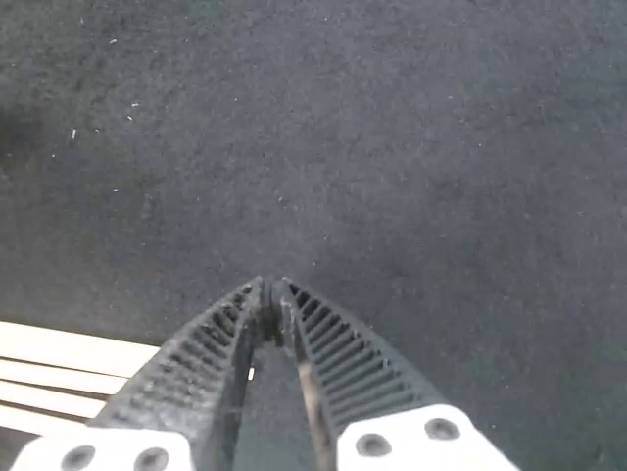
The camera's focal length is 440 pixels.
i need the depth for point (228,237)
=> Approximately 16.6 centimetres.
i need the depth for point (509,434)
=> Approximately 15.2 centimetres.
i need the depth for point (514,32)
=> Approximately 18.2 centimetres.
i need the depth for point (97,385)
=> Approximately 15.6 centimetres.
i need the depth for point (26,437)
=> Approximately 15.3 centimetres.
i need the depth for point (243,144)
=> Approximately 17.3 centimetres.
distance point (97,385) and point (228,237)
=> Approximately 6.8 centimetres.
